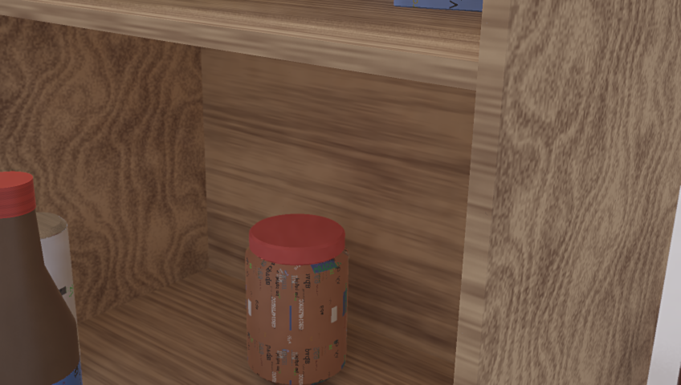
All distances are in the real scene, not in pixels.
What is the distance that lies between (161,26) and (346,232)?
0.36 meters

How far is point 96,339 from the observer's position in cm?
70.3

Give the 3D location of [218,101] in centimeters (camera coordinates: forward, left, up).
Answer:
(77.8, 12.0, 9.0)

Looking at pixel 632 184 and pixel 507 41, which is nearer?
pixel 507 41

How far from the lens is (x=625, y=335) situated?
493mm

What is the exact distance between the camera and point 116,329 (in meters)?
0.72

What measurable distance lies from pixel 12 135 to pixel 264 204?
0.24 m

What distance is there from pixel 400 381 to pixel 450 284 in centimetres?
9.0

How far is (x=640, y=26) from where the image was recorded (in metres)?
0.39

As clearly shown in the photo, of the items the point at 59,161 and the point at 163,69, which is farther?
the point at 163,69

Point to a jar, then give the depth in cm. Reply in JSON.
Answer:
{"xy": [296, 298], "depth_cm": 60.6}

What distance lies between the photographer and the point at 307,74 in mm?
699

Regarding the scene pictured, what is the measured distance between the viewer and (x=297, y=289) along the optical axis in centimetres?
60.3

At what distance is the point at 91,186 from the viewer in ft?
2.33

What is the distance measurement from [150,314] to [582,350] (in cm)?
45.0

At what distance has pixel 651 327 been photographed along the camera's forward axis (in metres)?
0.54

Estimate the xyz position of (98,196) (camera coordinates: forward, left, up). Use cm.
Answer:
(71.8, 22.1, -0.4)
